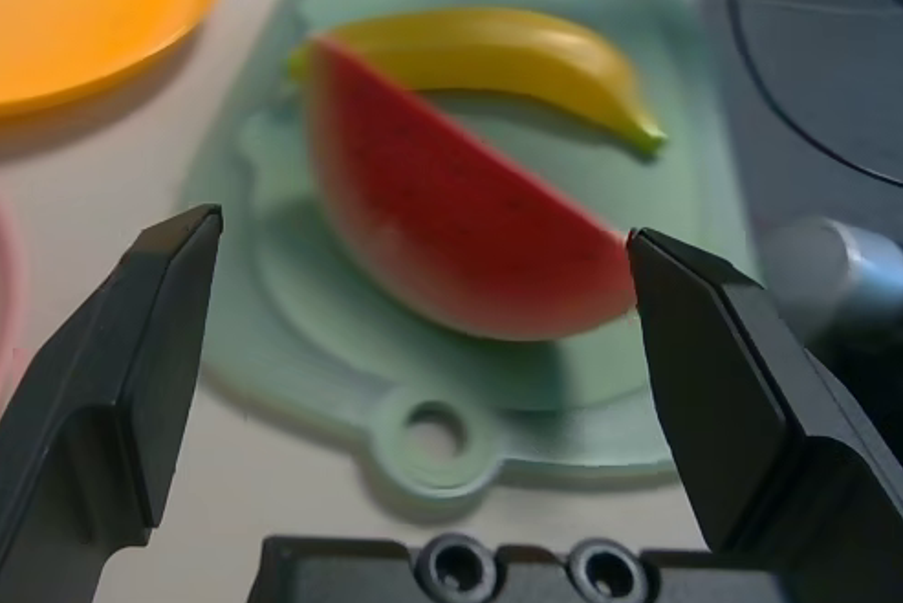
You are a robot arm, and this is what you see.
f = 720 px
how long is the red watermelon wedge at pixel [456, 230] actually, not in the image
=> 4.4 inches
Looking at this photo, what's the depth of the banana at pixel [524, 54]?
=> 12.6 inches
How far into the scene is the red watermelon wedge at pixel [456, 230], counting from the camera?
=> 8.8 inches
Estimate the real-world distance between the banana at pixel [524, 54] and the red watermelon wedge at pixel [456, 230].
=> 5.2 inches
